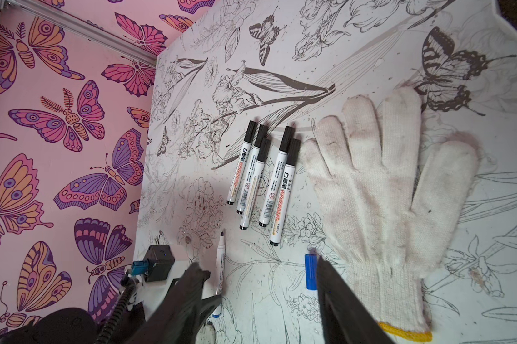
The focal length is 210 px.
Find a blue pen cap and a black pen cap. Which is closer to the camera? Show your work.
Blue pen cap: pixel (310, 257), depth ≈ 24.8 cm
Black pen cap: pixel (295, 144), depth ≈ 28.3 cm
Compare the depths: 24.8 < 28.3
Answer: blue pen cap
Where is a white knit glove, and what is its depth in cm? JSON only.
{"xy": [389, 232], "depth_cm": 20.0}
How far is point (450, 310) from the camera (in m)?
0.167
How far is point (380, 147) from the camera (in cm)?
21.7
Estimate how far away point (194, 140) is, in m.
0.486
